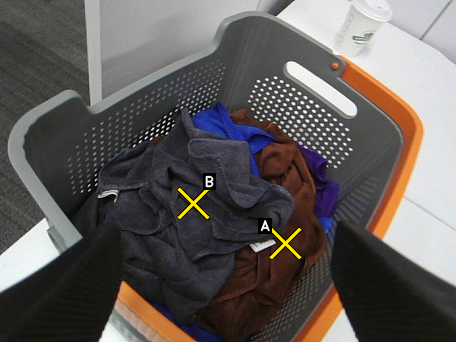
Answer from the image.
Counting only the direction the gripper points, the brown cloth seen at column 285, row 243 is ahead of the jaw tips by twenty-three centimetres.
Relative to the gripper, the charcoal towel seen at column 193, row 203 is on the left.
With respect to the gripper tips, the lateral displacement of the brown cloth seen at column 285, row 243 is seven centimetres right.
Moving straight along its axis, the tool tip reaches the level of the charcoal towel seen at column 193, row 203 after twenty-three centimetres.
